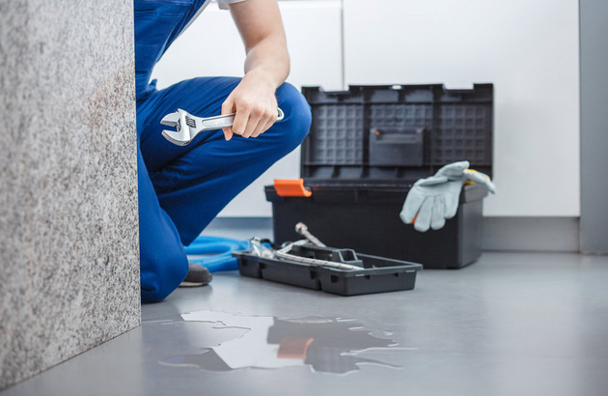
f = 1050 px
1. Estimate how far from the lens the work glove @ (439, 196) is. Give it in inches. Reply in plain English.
Measured from the camera, the work glove @ (439, 196) is 84.6 in away.
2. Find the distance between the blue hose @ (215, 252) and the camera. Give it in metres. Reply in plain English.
The distance between the lens and the blue hose @ (215, 252) is 2.418 m.
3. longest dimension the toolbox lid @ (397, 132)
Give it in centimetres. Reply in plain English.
Taking its longest dimension, the toolbox lid @ (397, 132) measures about 43.2 cm.
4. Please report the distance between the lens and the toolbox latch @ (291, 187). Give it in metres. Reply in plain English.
From the viewpoint of this photo, the toolbox latch @ (291, 187) is 2.250 m away.
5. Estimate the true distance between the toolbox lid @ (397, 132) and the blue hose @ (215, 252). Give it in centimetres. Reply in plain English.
The direct distance between the toolbox lid @ (397, 132) and the blue hose @ (215, 252) works out to 49.9 cm.
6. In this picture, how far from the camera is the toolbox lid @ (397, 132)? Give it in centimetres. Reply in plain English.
The camera is separated from the toolbox lid @ (397, 132) by 240.6 cm.
